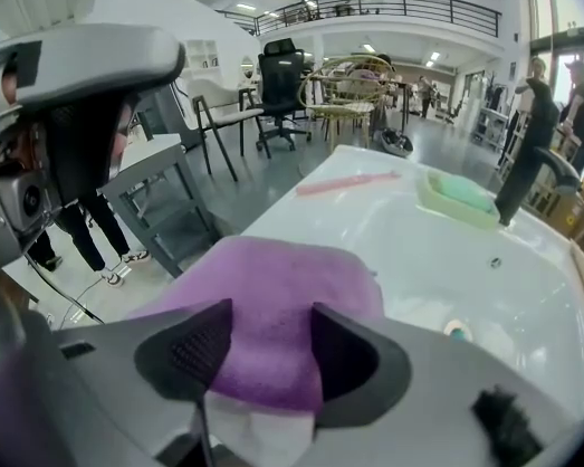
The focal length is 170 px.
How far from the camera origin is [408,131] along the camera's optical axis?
2087 millimetres

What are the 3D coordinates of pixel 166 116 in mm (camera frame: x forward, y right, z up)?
(1404, -1465, 1376)

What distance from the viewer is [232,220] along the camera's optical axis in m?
0.91

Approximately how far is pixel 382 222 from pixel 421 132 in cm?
322.6

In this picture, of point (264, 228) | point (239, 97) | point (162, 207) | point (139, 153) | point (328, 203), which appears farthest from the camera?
point (239, 97)

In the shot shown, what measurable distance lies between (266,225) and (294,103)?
170.6 cm

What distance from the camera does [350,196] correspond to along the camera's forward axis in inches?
8.43

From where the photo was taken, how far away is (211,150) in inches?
67.63

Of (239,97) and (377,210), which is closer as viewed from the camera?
(377,210)

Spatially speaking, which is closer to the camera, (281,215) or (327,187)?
(281,215)

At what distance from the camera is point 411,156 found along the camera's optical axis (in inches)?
56.52

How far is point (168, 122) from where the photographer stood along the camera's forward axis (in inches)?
57.35

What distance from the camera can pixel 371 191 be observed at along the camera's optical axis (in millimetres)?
218

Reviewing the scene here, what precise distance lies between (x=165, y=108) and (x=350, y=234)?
2.40 metres

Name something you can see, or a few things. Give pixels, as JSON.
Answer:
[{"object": "towel", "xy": [277, 305]}]

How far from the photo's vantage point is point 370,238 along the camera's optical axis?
18.2cm

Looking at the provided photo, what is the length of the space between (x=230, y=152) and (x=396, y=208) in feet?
5.97

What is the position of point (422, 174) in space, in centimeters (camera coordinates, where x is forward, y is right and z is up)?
(22.2, 20.6, 8.7)
